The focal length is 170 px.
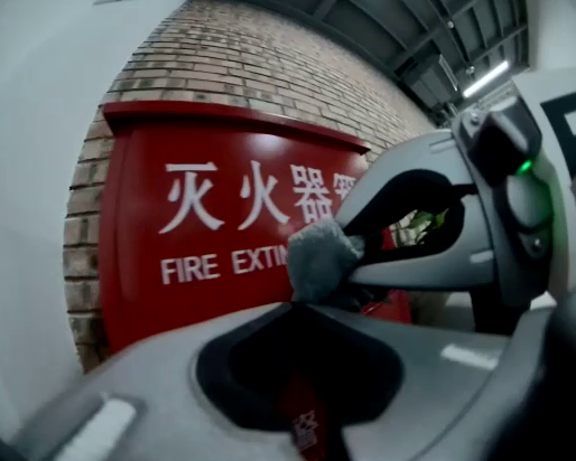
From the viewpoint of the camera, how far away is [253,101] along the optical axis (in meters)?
0.440

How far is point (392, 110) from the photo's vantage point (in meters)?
1.117

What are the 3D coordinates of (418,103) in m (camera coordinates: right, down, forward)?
(2.386, -2.264, 2.134)

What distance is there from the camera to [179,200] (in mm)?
118

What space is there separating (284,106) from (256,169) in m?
0.494

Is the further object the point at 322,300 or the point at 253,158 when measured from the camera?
the point at 253,158

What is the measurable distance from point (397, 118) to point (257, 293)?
1.662 m

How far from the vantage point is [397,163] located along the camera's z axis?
9.0cm

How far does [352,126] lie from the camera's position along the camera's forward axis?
0.658m

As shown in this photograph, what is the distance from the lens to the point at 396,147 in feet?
0.301

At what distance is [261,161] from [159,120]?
111 mm

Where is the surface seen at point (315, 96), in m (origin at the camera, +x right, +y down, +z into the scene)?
(0.120, -0.573, 0.600)

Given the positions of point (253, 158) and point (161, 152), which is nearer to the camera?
point (161, 152)

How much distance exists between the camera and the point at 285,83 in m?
0.537

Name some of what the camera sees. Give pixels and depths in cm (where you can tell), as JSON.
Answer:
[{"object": "cloth", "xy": [318, 260], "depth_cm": 9.8}, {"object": "brick wall", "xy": [256, 58]}]

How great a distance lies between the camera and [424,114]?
2197mm

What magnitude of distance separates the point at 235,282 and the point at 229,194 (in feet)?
0.240

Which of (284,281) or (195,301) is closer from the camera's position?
(195,301)
